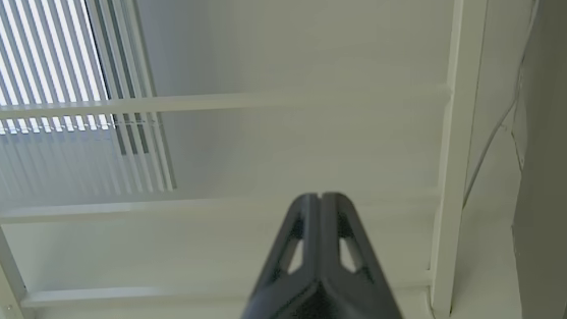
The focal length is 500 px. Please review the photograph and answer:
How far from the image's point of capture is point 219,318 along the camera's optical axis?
1023 millimetres

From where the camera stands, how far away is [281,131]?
1.08 metres

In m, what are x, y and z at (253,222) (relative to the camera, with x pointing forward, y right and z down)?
(1.066, -0.061, 0.136)

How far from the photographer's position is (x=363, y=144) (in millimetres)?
1073

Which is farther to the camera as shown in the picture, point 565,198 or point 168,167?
point 168,167

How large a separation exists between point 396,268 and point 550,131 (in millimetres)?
390

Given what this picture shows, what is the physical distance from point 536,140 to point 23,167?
1.04 metres

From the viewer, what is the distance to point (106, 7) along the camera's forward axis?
2.670 ft

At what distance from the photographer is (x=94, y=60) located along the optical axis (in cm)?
86.5

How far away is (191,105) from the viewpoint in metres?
0.80

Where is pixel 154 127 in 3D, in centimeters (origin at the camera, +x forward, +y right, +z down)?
(100.6, -25.6, -6.3)

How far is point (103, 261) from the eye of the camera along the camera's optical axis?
3.504ft

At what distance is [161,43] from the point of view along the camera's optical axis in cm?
101.6

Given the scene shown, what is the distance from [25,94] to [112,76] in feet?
0.52

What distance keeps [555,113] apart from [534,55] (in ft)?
0.43

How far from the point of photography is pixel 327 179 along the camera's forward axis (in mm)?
1079

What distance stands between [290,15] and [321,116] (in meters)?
0.22

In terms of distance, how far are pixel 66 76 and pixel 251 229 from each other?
1.528 ft

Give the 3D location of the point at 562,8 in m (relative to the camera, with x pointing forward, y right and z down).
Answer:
(0.773, 0.448, -0.242)
